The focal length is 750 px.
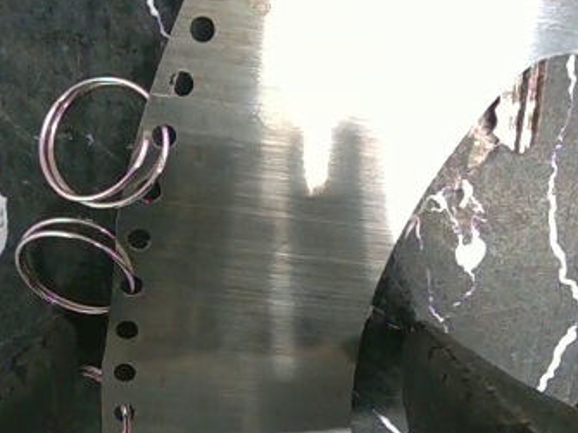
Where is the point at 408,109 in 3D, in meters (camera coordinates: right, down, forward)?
(0.020, -0.018, 0.131)

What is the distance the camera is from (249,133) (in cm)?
13.0

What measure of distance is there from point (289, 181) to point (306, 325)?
0.029 meters

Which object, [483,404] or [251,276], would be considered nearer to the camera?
[483,404]

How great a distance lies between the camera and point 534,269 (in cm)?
14.7

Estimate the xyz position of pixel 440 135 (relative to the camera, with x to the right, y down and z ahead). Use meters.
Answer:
(0.026, -0.014, 0.133)

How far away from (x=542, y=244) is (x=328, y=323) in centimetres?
4.4

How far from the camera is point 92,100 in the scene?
0.131 meters

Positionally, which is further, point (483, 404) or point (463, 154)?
point (463, 154)

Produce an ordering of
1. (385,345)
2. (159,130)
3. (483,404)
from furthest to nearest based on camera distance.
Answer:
1. (385,345)
2. (159,130)
3. (483,404)

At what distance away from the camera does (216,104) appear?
12.8 cm

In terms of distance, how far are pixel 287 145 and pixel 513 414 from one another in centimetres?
5.9

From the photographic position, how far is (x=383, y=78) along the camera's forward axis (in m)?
0.129

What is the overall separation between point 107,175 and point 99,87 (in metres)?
0.016

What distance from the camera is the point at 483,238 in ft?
0.474

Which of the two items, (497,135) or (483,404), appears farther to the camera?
(497,135)

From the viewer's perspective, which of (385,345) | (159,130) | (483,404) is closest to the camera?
(483,404)

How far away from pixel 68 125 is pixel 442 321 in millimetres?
81

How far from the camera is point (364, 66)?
5.03 inches

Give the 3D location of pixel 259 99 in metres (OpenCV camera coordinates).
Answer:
(-0.005, -0.020, 0.128)

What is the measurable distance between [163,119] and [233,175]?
1.6cm

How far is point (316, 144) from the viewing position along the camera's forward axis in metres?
0.131

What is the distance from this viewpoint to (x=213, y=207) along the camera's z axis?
134 millimetres
